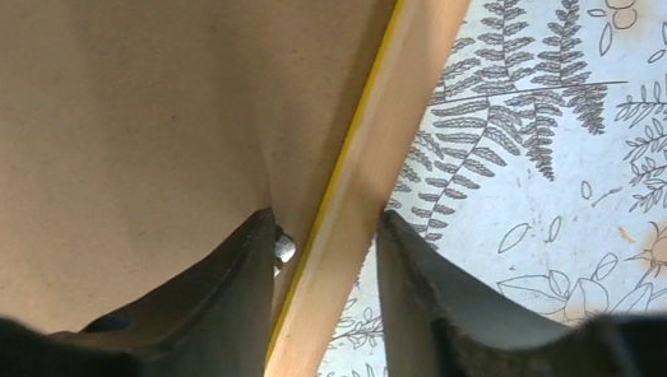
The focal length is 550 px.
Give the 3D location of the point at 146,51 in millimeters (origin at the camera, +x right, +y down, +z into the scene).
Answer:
(-47, -34, 135)

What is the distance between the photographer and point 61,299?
0.528 ft

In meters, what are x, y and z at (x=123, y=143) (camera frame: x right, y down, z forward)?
(-0.055, -0.012, 0.144)

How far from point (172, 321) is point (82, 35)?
87 mm

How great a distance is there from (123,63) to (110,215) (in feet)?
0.14

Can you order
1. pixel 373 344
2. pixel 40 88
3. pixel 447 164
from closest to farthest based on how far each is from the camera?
pixel 40 88 < pixel 447 164 < pixel 373 344

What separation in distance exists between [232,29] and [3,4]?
54 millimetres

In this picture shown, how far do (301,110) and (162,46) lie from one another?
3.9 centimetres

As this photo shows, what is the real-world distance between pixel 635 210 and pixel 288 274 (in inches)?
4.32

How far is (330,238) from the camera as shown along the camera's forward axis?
164 millimetres

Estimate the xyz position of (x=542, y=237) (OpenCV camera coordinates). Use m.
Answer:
(0.065, 0.015, 0.174)

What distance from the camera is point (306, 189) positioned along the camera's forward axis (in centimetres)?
15.6

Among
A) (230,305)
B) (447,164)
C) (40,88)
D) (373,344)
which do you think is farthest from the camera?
(373,344)

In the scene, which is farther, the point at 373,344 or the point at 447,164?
the point at 373,344

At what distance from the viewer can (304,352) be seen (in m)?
0.18

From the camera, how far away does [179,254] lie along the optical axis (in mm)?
159

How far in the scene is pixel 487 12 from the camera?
14.4cm

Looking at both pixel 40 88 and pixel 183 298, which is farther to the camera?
pixel 40 88

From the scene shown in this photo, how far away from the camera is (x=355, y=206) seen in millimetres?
161

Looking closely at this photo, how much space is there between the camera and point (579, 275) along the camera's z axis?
0.18 meters

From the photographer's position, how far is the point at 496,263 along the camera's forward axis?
17.6 centimetres

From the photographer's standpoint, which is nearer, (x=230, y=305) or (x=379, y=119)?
(x=230, y=305)

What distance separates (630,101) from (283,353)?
130 millimetres
